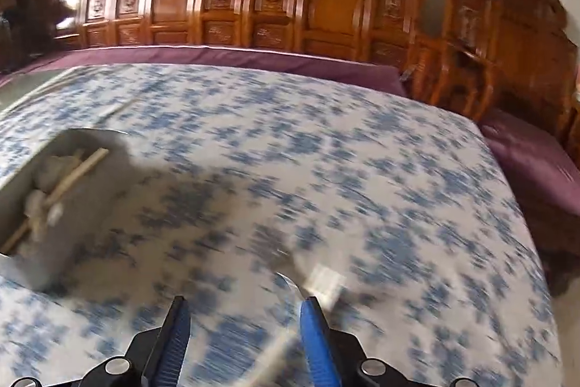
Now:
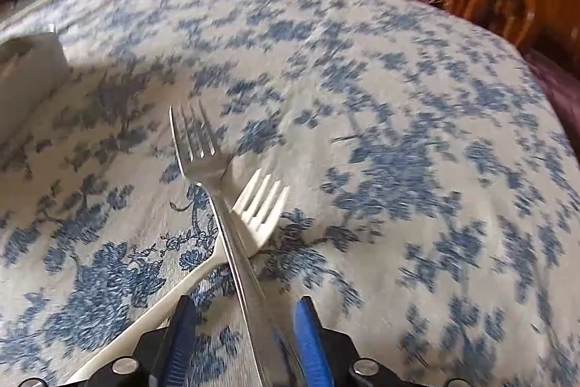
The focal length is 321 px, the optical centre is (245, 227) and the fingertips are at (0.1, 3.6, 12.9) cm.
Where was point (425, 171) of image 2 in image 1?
[412, 252]
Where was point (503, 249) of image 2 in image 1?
[465, 294]
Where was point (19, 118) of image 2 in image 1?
[100, 213]
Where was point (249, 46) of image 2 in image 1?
[282, 160]
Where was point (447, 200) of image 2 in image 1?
[427, 269]
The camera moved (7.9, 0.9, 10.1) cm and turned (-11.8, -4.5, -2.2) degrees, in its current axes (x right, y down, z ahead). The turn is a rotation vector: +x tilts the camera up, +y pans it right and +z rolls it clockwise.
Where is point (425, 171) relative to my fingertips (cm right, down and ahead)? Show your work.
Match in image 1: (412, 252)
Lens distortion: too large to triangulate
Estimated depth ≈ 18.5 cm
Right of the camera ≈ 11.9 cm
Down from the camera ≈ -3.7 cm
From the fingertips = (right, down, depth) - fingertips = (11.9, -3.7, 18.5) - (0.1, 3.6, 12.9) = (11.8, -7.3, 5.6) cm
Between the fingers? no
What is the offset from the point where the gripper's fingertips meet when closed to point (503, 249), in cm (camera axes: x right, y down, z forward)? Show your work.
Match in image 1: (465, 294)
Lens distortion: too large to triangulate
Estimated depth ≈ 15.2 cm
Right of the camera ≈ 16.2 cm
Down from the camera ≈ 1.4 cm
From the fingertips = (right, down, depth) - fingertips = (16.2, 1.4, 15.2) - (0.1, 3.6, 12.9) = (16.1, -2.2, 2.3) cm
Between the fingers? no
